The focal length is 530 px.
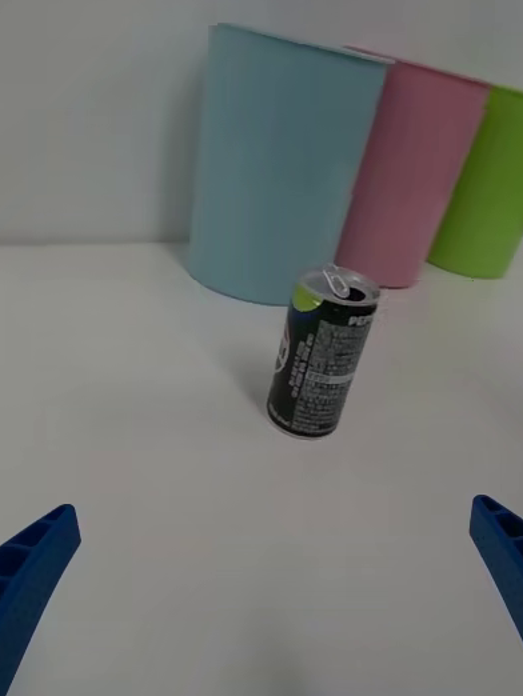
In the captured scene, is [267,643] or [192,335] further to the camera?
[192,335]

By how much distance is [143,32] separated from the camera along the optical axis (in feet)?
1.607

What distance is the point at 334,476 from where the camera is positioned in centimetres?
31.9

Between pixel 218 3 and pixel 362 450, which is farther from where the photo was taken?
pixel 218 3

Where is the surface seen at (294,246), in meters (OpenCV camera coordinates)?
(0.030, -0.094, 0.487)

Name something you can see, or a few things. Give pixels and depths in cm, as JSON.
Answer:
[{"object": "can", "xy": [322, 352], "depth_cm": 31.3}]

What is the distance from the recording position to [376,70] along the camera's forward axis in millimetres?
425

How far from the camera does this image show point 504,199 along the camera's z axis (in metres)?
0.638

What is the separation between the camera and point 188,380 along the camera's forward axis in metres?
0.382

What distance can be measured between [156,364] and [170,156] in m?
0.269

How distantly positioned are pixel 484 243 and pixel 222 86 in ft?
1.318

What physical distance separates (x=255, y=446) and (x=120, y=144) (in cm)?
35.6

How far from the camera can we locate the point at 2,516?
256mm

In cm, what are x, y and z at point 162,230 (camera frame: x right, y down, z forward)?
(-11.1, -13.2, 59.7)

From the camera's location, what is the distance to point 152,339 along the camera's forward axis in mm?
425

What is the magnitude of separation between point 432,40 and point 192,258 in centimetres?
40.3

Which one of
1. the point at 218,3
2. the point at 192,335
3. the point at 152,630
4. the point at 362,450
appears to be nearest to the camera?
the point at 152,630

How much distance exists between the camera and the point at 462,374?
0.461 m
